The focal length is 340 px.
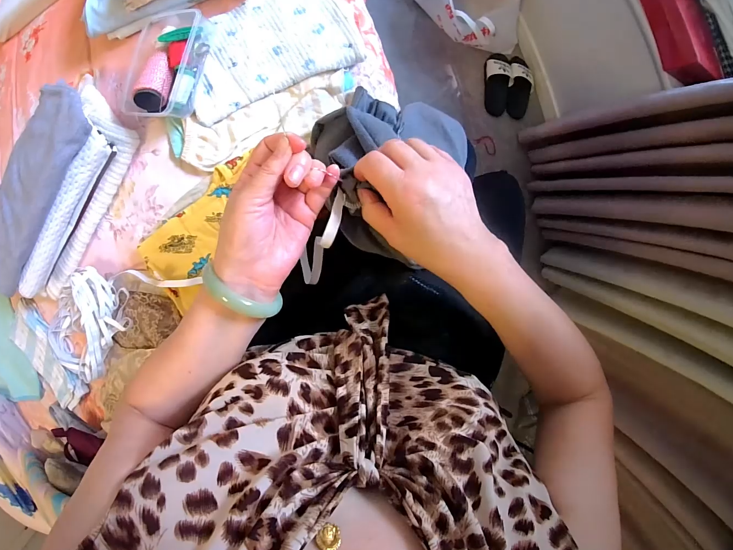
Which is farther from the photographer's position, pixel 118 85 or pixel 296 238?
pixel 118 85

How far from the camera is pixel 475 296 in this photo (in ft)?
0.917

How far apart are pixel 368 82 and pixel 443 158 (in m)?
0.265

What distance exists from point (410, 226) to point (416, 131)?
241mm

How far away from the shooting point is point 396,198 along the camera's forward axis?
25.2 centimetres

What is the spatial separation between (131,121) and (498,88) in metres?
1.092

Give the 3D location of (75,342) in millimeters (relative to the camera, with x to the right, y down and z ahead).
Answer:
(-534, 141, 446)

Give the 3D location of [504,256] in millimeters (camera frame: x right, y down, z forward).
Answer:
(120, -14, 275)

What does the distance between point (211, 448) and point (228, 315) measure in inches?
4.42

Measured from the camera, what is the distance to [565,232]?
3.158 feet

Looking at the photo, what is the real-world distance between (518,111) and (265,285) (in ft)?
3.725

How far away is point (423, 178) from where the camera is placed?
248 mm

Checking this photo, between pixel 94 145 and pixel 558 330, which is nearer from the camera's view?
pixel 558 330

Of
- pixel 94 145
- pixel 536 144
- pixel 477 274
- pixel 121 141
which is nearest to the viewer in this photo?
pixel 477 274

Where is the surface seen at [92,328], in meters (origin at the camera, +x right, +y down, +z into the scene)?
(-0.417, 0.093, 0.390)

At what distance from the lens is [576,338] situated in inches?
10.89

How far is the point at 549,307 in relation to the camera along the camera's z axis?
0.280 meters

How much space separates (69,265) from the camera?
15.70 inches

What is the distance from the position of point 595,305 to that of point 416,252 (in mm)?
821

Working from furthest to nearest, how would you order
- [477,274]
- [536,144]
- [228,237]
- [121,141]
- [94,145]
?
[536,144]
[121,141]
[94,145]
[477,274]
[228,237]

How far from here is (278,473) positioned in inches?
7.02

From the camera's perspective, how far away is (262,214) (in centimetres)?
24.3
